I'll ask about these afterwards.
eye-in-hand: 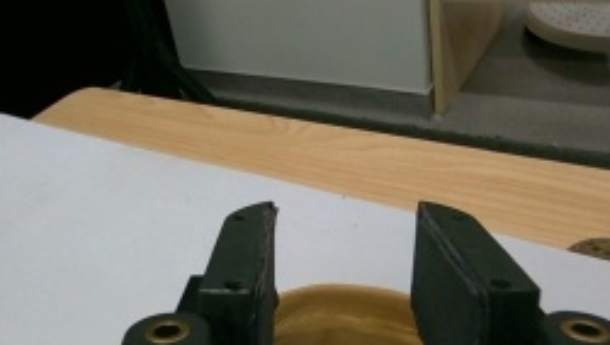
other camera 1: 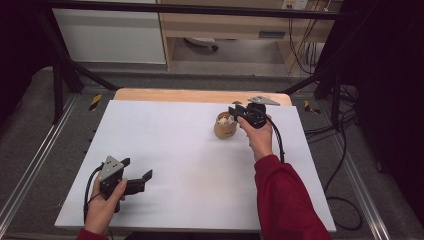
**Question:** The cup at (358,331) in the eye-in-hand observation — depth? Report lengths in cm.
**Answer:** 16.9

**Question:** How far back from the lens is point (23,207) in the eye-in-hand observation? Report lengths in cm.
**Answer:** 38.7

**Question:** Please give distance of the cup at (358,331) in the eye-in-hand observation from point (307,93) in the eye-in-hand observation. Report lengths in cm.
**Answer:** 151.3

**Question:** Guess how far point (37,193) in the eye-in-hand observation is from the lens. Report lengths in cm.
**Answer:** 40.0

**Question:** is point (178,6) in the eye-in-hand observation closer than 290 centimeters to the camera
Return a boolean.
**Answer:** True

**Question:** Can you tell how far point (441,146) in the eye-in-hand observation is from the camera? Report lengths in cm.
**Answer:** 37.8

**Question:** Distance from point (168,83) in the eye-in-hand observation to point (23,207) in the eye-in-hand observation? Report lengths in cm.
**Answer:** 116.5

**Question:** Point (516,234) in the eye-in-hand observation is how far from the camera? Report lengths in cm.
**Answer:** 29.8

